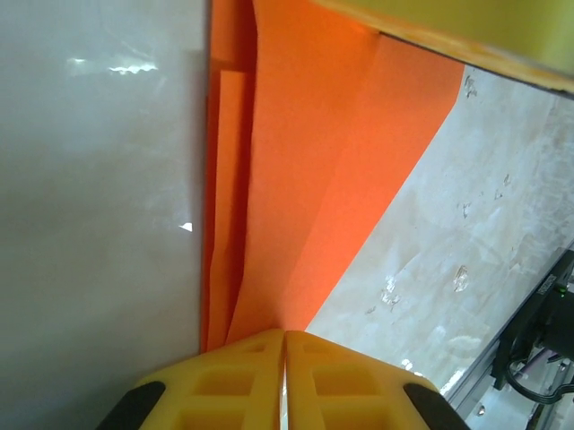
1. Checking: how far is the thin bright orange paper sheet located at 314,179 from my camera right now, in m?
0.085
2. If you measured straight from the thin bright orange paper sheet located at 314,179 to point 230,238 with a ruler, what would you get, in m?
0.026
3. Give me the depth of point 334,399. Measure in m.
0.059
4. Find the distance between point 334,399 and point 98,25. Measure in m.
0.067
